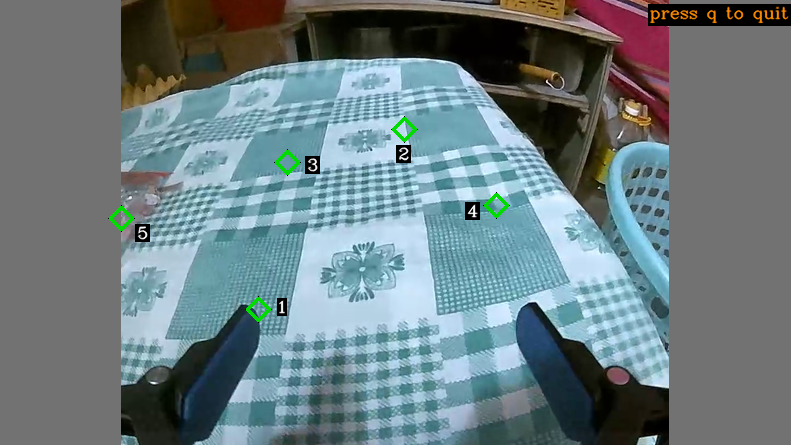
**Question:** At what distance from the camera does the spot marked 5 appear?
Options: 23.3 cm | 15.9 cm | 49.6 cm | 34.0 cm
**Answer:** 23.3 cm

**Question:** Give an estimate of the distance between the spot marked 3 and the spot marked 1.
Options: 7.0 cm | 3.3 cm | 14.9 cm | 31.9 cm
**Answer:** 14.9 cm

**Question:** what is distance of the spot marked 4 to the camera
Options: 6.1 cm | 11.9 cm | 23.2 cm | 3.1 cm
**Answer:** 23.2 cm

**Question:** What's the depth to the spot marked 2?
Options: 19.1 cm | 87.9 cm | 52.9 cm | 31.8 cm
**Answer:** 31.8 cm

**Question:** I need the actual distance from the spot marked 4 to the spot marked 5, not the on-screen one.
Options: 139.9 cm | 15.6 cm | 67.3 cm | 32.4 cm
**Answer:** 32.4 cm

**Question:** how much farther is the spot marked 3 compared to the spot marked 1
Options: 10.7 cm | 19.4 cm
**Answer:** 10.7 cm

